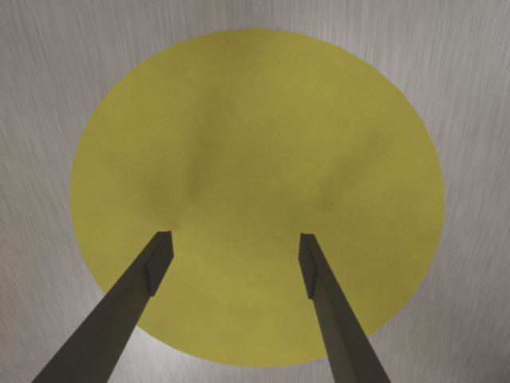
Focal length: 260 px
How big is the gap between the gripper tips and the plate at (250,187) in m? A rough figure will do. 0.04 m
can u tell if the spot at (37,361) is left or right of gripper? Left
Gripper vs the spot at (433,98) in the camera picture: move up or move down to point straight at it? Up
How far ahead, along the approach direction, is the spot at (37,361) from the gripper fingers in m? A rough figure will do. 0.03 m
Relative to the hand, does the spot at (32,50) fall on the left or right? Left
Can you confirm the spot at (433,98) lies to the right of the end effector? Yes
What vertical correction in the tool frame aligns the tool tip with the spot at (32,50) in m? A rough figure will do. Up: 0.11 m
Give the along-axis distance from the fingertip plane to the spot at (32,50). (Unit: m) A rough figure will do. 0.03 m
